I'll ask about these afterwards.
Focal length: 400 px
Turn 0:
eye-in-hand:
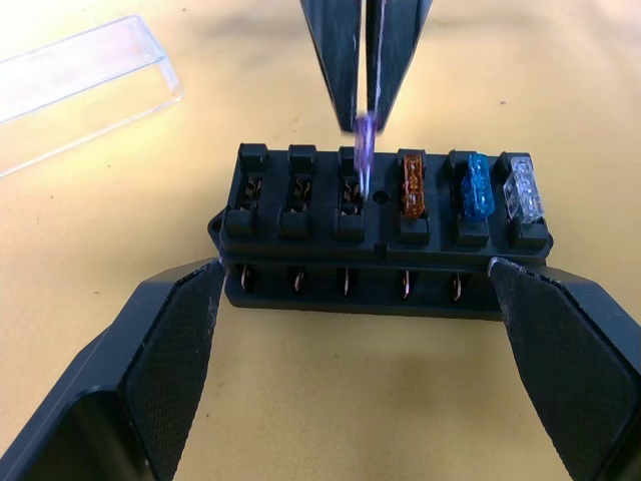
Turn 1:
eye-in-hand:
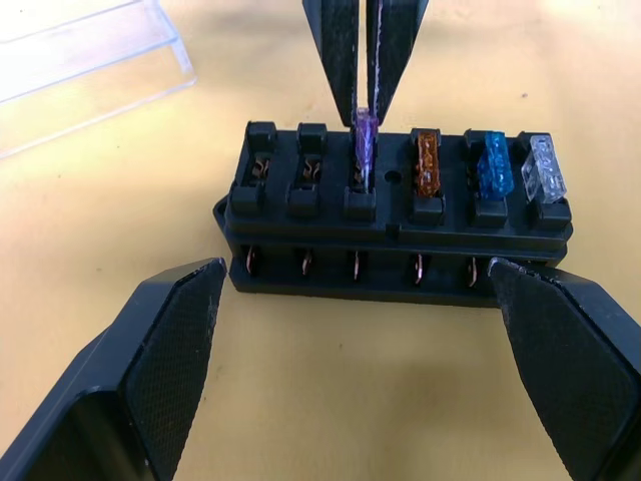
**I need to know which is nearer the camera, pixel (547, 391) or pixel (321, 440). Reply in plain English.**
The closer one is pixel (547, 391).

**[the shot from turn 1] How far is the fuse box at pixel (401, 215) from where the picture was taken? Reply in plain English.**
That's 10.8 centimetres.

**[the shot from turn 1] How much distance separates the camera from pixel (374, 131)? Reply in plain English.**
That's 10.1 centimetres.

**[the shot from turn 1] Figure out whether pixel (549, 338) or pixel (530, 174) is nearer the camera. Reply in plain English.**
Pixel (549, 338), it seems.

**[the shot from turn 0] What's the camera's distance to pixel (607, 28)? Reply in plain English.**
That's 19.6 centimetres.

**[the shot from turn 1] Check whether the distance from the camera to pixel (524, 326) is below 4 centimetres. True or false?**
false

